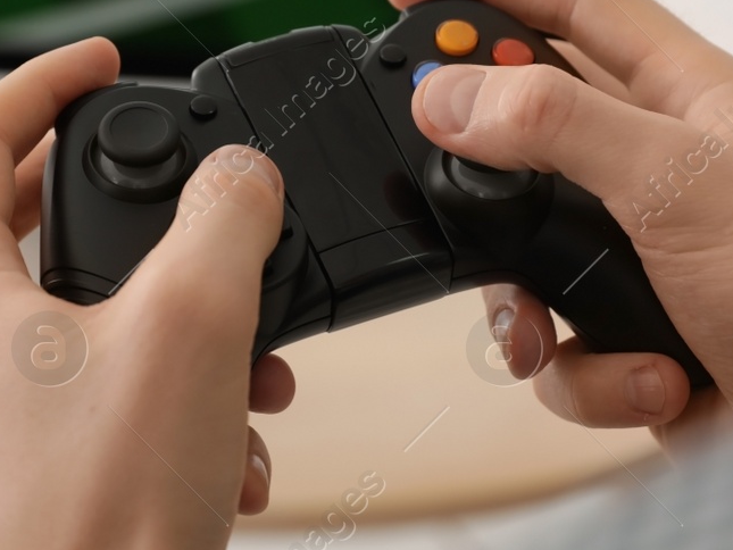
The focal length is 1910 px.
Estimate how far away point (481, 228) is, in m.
0.456
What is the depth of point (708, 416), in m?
0.488
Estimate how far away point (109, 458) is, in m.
0.385
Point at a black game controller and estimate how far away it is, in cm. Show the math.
Location: (347, 189)
Opposite edges: (58, 140), (631, 243)
Size in the image = sqrt((631 - 58)^2 + (243 - 140)^2) = 582 px
Actual size ≈ 14.0 cm
Depth = focal length * actual size / size in the image = 1910 * 14.0 / 582 = 45.9 cm
